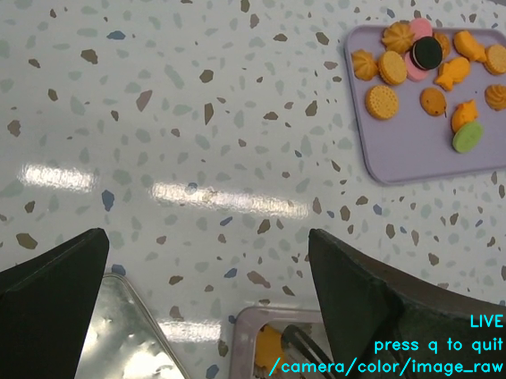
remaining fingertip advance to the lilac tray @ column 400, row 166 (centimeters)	24.1
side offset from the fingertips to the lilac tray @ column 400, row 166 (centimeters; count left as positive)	-24.6
